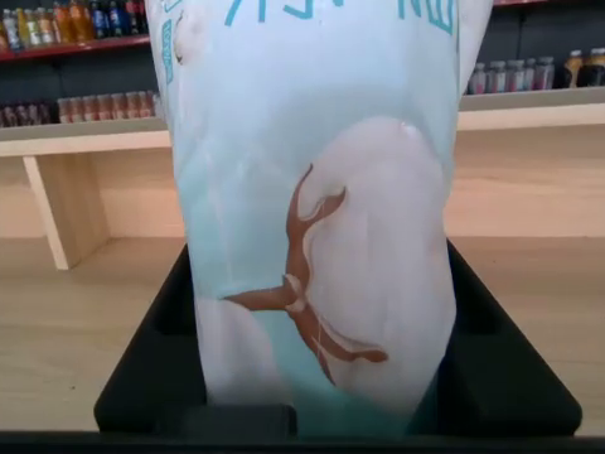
(1) which is deeper the spot at pixel 90,110 or the spot at pixel 431,174
Solution: The spot at pixel 90,110.
(2) which is deeper the spot at pixel 103,293 or the spot at pixel 22,245
Solution: The spot at pixel 22,245.
(3) which is deeper the spot at pixel 512,304 or the spot at pixel 381,91
Solution: The spot at pixel 512,304.
(4) does the spot at pixel 5,75 sit further than 900 mm away from the lens
Yes or no?
Solution: Yes.
